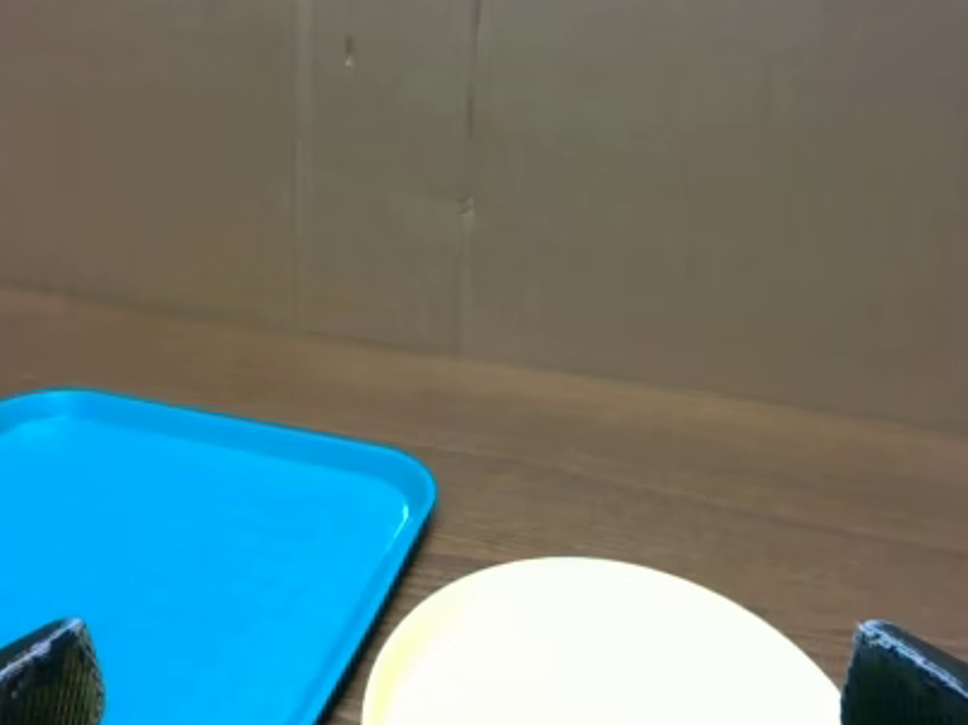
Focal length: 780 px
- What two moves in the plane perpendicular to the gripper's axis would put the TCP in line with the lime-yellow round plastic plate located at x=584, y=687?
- It's 4.8 centimeters to the right and 18.3 centimeters down in the gripper's frame.
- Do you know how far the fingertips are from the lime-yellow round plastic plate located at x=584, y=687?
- 25.5 centimeters in a straight line.
